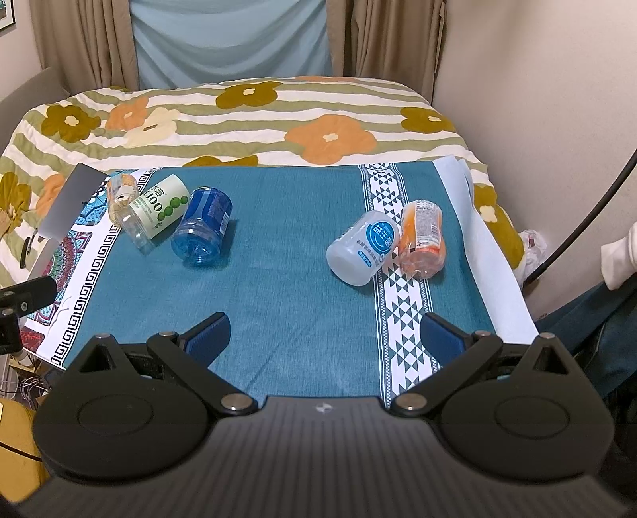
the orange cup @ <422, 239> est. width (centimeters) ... 5.2
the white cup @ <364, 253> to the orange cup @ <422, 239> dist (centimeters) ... 7.1
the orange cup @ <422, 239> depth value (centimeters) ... 32.4
